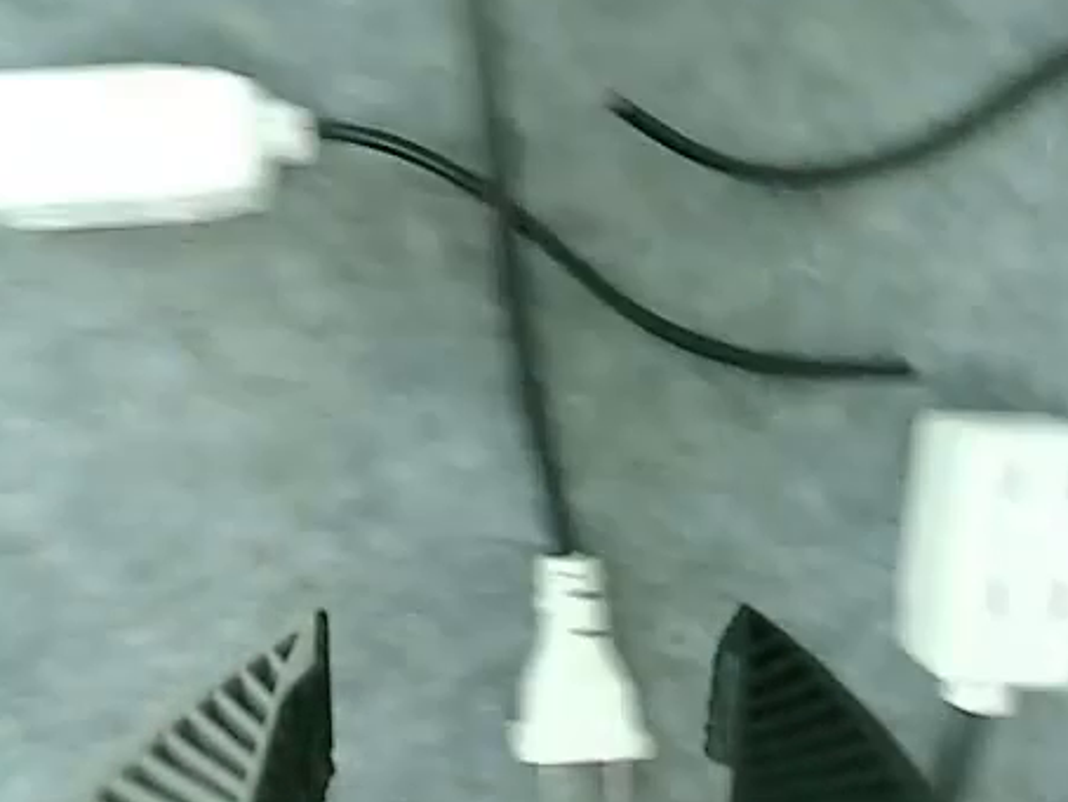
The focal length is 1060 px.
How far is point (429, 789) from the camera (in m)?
0.215
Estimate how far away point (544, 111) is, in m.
0.208
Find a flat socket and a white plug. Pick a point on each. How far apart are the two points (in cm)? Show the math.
Flat socket: pixel (111, 142), depth ≈ 17.7 cm
White plug: pixel (579, 694), depth ≈ 20.9 cm
Gap across the image ≈ 12.9 cm
Depth gap = 20.9 − 17.7 = 3.2 cm
Total distance = √(gap across the image² + depth gap²) = √(12.9² + 3.2²) = 13.3 cm
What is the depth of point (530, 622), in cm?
21.4
